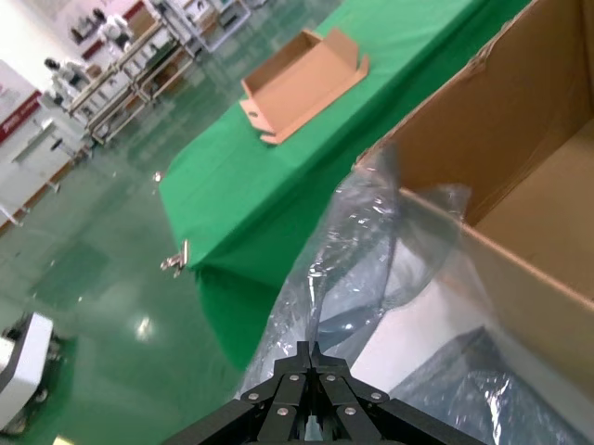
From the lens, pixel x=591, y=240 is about 30.2 centimetres away.
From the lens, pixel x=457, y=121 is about 30.9 centimetres away.
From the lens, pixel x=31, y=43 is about 656.5 centimetres away.
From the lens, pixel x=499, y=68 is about 30.0 centimetres away.
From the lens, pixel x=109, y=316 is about 249.7 centimetres away.
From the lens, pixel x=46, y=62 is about 601.6 centimetres away.
